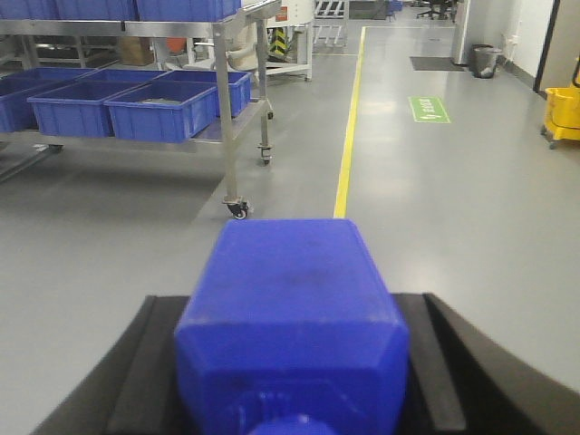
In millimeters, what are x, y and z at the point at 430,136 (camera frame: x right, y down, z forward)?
(951, -446, 3032)

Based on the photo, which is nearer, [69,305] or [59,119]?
[69,305]

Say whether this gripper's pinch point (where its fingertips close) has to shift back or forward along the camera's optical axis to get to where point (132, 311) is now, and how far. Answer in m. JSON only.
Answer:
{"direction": "forward", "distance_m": 1.437}

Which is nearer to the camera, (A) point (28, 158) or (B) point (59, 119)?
(B) point (59, 119)

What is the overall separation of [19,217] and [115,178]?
1.718 feet

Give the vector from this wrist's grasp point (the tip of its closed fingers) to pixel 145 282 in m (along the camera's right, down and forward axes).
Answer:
(-0.532, 0.265, 1.570)

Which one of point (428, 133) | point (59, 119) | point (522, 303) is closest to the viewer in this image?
point (522, 303)

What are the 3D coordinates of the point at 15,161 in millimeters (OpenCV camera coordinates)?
(-1596, -243, 2678)

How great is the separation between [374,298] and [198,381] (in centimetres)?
3.4

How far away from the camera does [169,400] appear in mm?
96

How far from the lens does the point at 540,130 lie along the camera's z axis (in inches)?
120.90

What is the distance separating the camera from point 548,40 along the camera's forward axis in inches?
151.47

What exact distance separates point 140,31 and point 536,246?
5.983ft

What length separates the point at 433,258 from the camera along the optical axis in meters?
1.811

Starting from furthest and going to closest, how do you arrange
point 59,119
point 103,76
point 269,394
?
point 103,76
point 59,119
point 269,394

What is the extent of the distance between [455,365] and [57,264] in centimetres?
196.8

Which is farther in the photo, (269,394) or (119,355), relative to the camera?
(119,355)

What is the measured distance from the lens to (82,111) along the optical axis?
75.35 inches

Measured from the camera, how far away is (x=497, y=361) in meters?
0.088

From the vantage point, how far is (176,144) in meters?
1.943

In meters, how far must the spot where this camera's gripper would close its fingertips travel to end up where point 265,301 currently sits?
0.039

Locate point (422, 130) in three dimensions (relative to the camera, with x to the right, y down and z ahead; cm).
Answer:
(92.3, -49.7, 312.3)

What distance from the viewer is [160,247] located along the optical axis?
1.891 metres

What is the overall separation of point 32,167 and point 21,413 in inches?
72.65

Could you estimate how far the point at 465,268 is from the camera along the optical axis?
1749 millimetres

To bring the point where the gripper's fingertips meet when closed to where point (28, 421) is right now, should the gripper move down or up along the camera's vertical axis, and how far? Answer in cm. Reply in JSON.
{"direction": "down", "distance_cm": 54.1}

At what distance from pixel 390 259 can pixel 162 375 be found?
5.820ft
